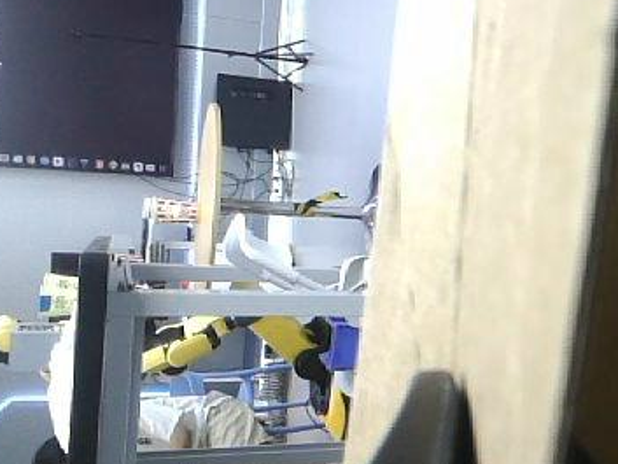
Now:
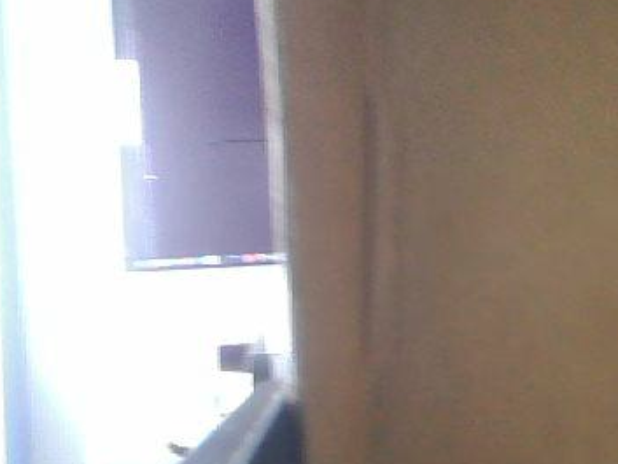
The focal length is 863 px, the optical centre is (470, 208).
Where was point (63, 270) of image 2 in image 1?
out of view
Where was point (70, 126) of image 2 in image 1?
out of view
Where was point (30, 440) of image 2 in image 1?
out of view
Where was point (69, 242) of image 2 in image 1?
out of view
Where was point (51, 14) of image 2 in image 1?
out of view
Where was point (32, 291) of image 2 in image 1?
out of view
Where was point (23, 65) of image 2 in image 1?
out of view
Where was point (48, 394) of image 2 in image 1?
out of view
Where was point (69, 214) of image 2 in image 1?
out of view
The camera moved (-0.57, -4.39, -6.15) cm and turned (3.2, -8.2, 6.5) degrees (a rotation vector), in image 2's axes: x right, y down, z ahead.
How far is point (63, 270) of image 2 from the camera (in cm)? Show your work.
In image 1: out of view, so can't triangulate
Estimated depth ≈ 308.8 cm
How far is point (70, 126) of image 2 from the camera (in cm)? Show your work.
In image 1: out of view, so can't triangulate
Estimated depth ≈ 303.2 cm
